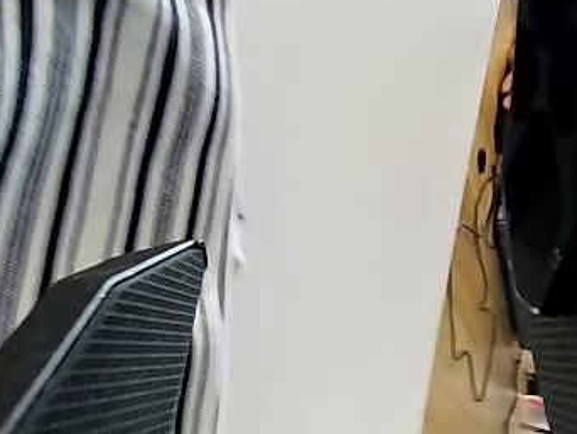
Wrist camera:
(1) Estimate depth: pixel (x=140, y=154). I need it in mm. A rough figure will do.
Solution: Judging by eye, pixel (x=140, y=154) is 159 mm from the camera.
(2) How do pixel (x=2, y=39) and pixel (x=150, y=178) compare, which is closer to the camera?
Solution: Looking at pixel (x=2, y=39) and pixel (x=150, y=178), the camera sits closer to pixel (x=2, y=39).
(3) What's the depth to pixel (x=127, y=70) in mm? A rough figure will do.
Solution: The camera is separated from pixel (x=127, y=70) by 153 mm.
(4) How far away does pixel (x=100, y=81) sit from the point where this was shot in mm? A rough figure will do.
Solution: Judging by eye, pixel (x=100, y=81) is 145 mm from the camera.
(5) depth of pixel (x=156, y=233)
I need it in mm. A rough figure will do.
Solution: Judging by eye, pixel (x=156, y=233) is 166 mm from the camera.
